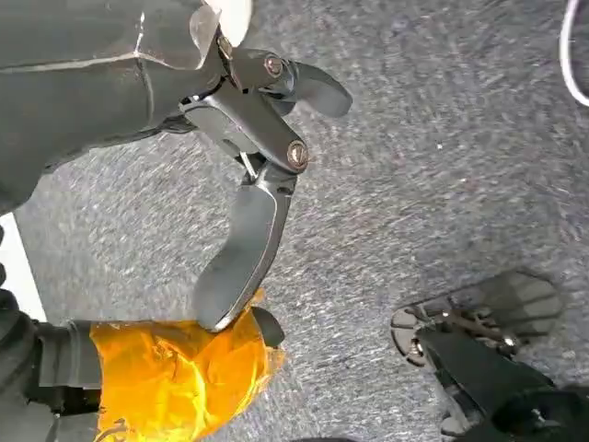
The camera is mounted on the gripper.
- Report the point-to-point distance between the surface at (486, 130) and the surface at (148, 215).
- About 696 mm
- What distance is the surface at (287, 387) from the camera at?
- About 775 mm
- The surface at (148, 215) vs the surface at (538, 123): is the first one farther from the camera? Yes or no?
- Yes
- What's the distance to the surface at (437, 323) from the camera position?
- About 568 mm
- I want to know how far the surface at (563, 378) is from the camera.
- About 542 mm
- Depth estimate for the surface at (486, 130), please.
- About 553 mm
- The surface at (565, 231) — depth?
- About 519 mm
